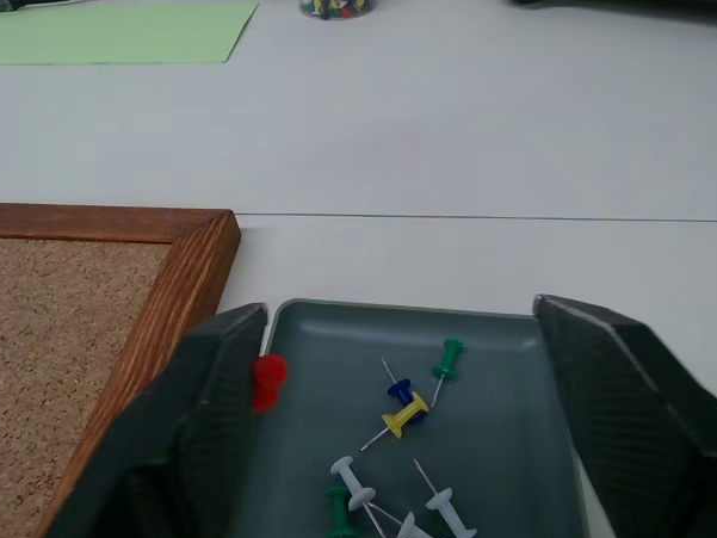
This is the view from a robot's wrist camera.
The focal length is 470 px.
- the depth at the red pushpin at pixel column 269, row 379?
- Depth: 92 millimetres.
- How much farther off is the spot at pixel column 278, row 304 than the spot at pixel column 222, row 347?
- The spot at pixel column 278, row 304 sits 105 millimetres further back.
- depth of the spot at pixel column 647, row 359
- It's about 68 millimetres away.
